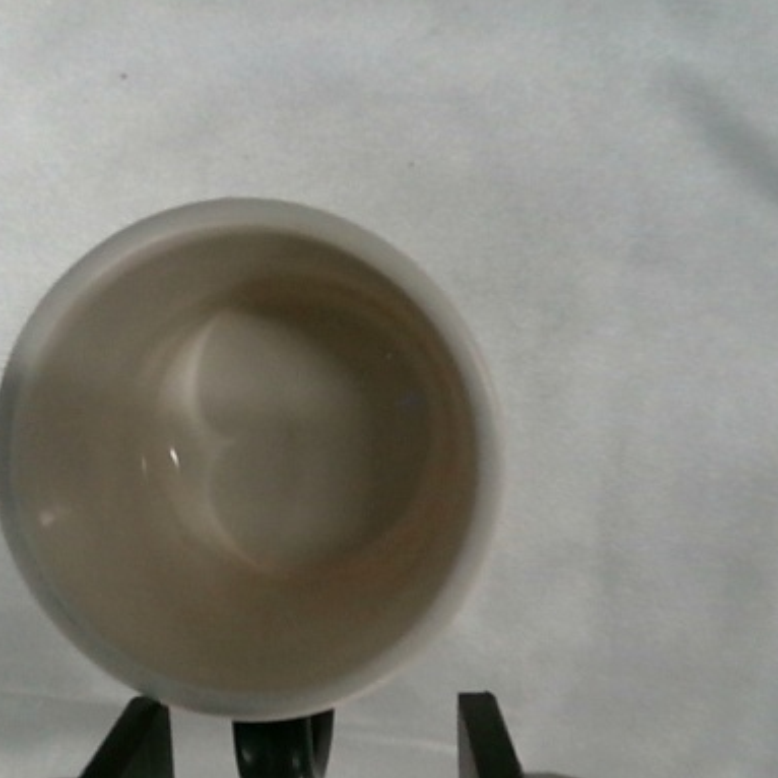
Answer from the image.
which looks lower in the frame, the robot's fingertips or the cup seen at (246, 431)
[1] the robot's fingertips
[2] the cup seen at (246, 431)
[1] the robot's fingertips
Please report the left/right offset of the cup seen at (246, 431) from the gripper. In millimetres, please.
Left 20 mm.
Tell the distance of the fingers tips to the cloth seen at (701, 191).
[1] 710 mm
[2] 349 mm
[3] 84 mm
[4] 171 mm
[4] 171 mm
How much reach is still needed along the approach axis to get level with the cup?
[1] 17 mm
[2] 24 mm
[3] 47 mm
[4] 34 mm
[3] 47 mm
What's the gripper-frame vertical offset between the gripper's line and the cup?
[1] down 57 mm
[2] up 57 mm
[2] up 57 mm
